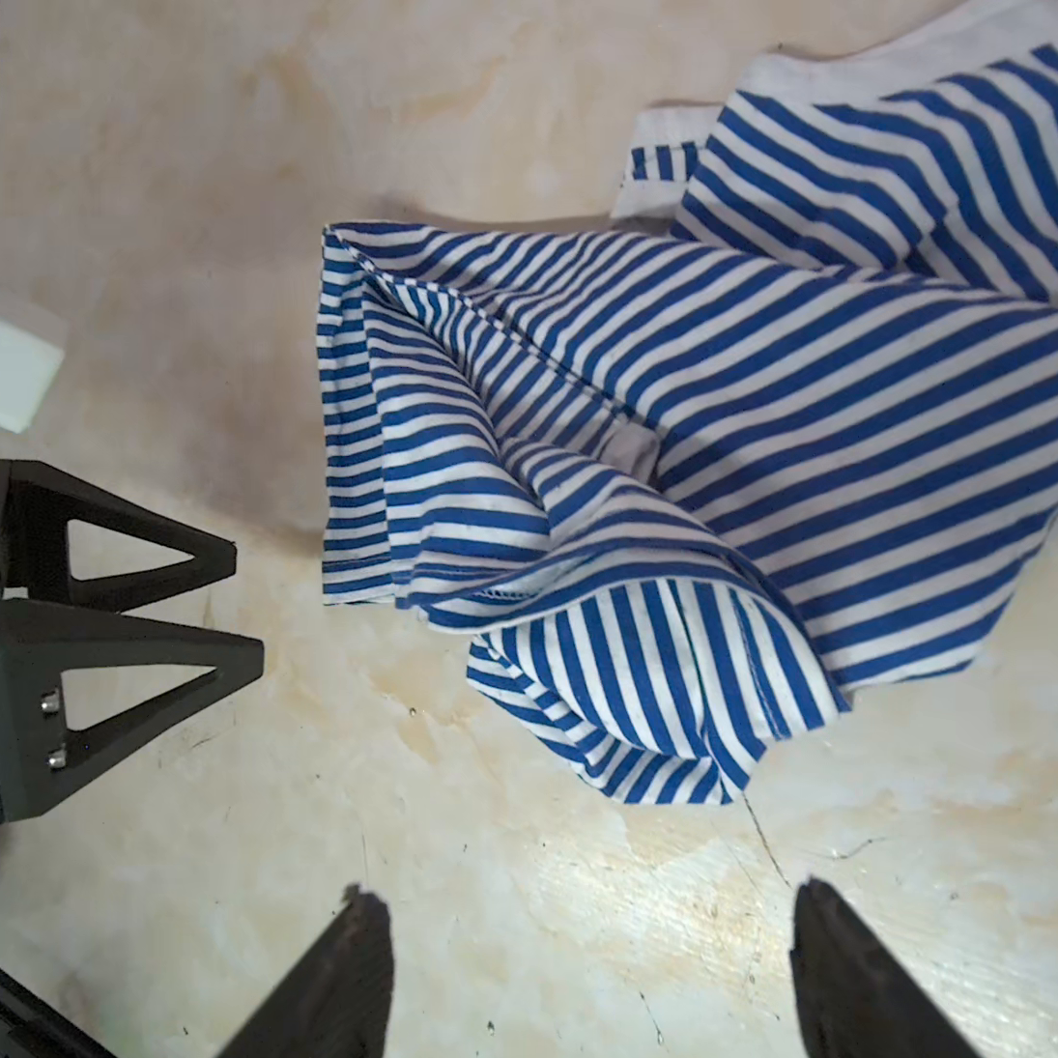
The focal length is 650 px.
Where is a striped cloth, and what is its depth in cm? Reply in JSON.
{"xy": [715, 461], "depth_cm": 20.1}
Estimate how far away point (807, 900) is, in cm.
9.3
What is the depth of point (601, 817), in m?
0.251
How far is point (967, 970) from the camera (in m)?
0.198
